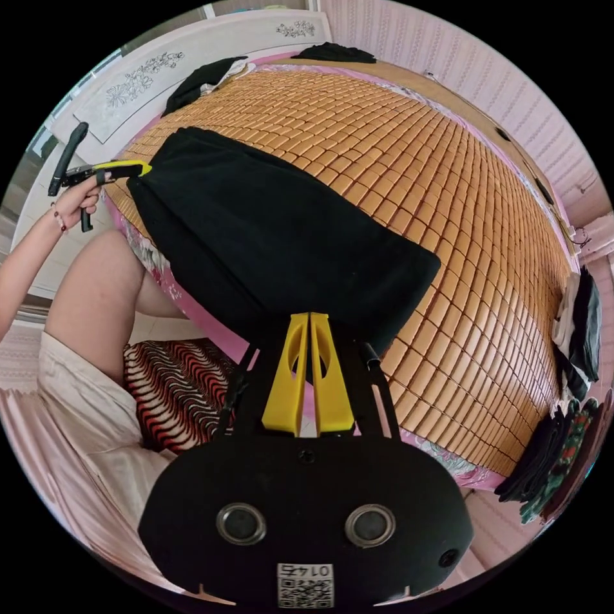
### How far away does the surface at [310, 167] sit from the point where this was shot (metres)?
Measured from the camera, the surface at [310, 167] is 0.244 m away.

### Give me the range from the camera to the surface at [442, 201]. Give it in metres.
The camera is separated from the surface at [442, 201] by 0.231 m.

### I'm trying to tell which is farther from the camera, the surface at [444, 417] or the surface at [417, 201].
Comparing the surface at [444, 417] with the surface at [417, 201], the object at greater depth is the surface at [417, 201].

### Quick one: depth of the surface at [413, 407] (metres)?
Along the camera's viewing axis, the surface at [413, 407] is 0.185 m out.

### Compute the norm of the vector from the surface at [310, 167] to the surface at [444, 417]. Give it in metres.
The vector from the surface at [310, 167] to the surface at [444, 417] has a length of 0.430 m.

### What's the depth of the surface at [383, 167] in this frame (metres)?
Seen from the camera, the surface at [383, 167] lies at a depth of 0.245 m.

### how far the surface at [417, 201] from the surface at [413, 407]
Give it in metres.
From the surface at [417, 201] to the surface at [413, 407] it is 0.304 m.

